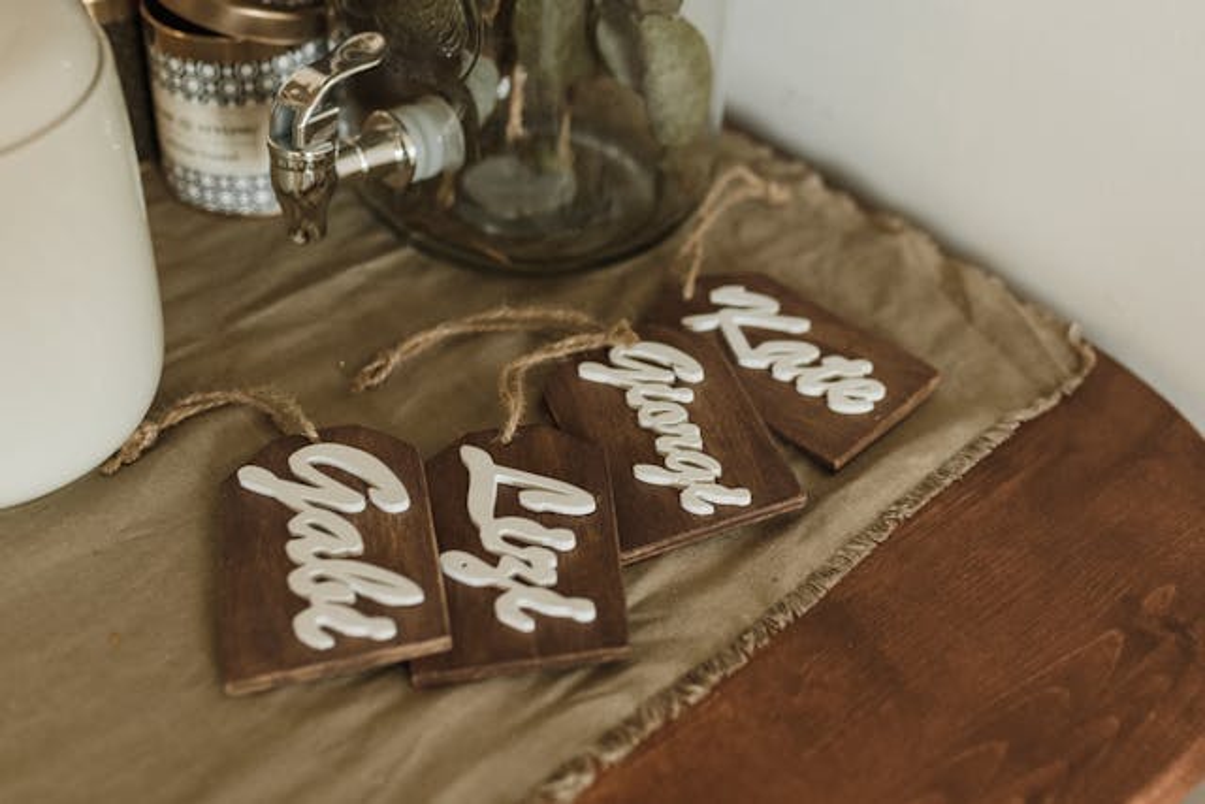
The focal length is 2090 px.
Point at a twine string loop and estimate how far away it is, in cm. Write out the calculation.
Position in the image: (206, 403)
Endpoints: (100, 467), (296, 402)
Size in the image = √((296 - 100)² + (467 - 402)²) = 206 px
Physical size ≈ 6.4 cm
Distance from the camera = focal length · physical size / size in the image = 2090 · 6.4 / 206 = 64.9 cm
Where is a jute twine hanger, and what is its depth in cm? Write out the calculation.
Position in the image: (522, 364)
Endpoints: (356, 375), (635, 334)
Size in the image = √((635 - 356)² + (375 - 334)²) = 282 px
Physical size ≈ 9.1 cm
Distance from the camera = focal length · physical size / size in the image = 2090 · 9.1 / 282 = 67.4 cm
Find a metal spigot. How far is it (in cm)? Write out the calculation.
Position in the image: (354, 157)
Endpoints: (272, 162), (450, 106)
Size in the image = √((450 - 272)² + (162 - 106)²) = 187 px
Physical size ≈ 5.9 cm
Distance from the camera = focal length · physical size / size in the image = 2090 · 5.9 / 187 = 65.9 cm
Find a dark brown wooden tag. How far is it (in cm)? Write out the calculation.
Position in the image: (804, 364)
Endpoints: (673, 289), (899, 420)
Size in the image = √((899 - 673)² + (420 - 289)²) = 261 px
Physical size ≈ 8.5 cm
Distance from the camera = focal length · physical size / size in the image = 2090 · 8.5 / 261 = 68.1 cm
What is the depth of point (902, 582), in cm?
62.8
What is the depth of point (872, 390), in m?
0.67
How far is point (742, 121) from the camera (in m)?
0.81
